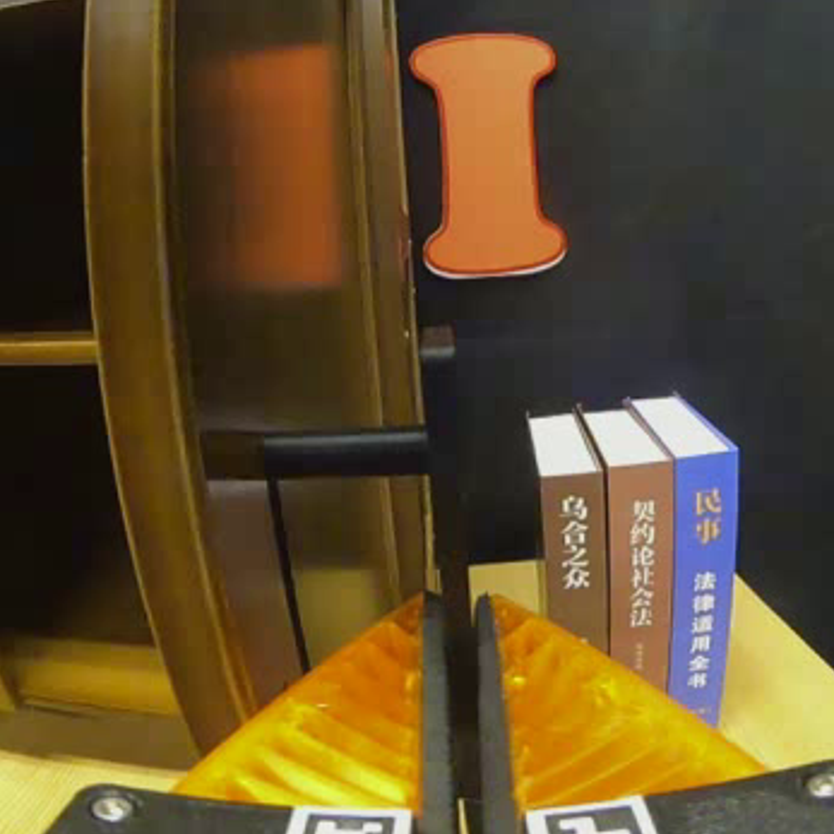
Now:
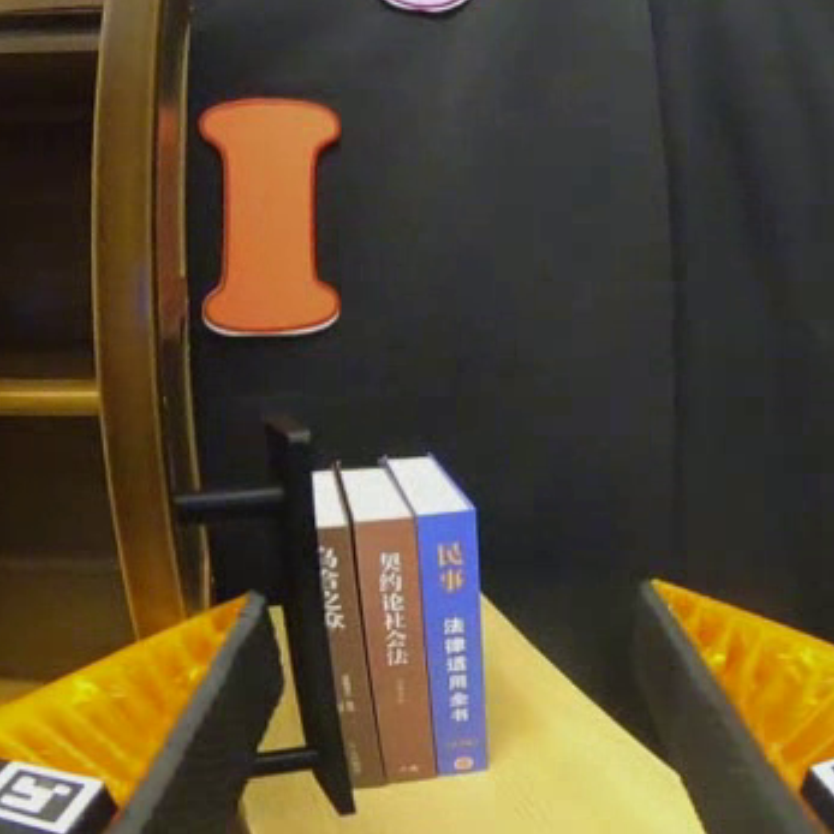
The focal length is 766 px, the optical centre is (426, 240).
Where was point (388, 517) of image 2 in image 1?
[642, 462]
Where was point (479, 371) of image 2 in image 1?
[714, 311]
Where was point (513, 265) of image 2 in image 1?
[745, 198]
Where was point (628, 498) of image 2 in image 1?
out of view
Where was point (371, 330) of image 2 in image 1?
[600, 267]
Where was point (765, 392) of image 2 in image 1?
out of view
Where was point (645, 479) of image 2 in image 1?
out of view
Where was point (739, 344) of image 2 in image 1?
out of view
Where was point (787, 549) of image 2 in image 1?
out of view
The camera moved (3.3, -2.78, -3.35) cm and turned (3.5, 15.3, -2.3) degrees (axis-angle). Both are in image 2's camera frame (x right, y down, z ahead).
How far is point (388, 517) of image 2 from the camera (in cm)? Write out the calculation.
Same point in image 1: (642, 462)
Lens distortion: too large to triangulate
Depth by eye ≈ 46.7 cm
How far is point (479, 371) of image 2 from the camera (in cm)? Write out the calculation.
Same point in image 1: (714, 311)
Lens distortion: too large to triangulate
Depth by eye ≈ 98.7 cm
